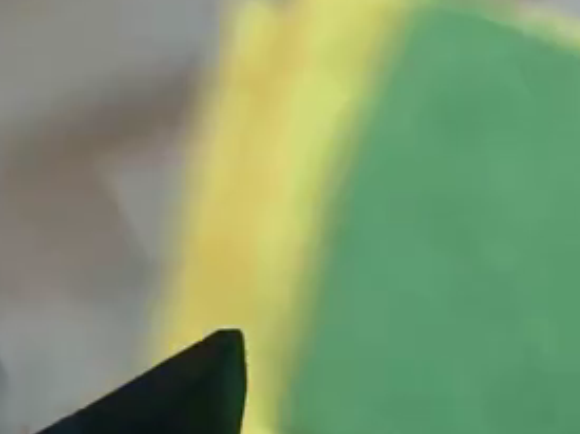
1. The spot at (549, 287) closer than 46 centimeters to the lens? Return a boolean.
True
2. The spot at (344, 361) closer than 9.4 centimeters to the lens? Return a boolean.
False
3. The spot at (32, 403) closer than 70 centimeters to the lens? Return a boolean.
True
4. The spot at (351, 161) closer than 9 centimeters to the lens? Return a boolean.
False
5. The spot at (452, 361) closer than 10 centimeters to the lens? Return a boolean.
False
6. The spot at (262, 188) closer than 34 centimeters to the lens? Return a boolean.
True
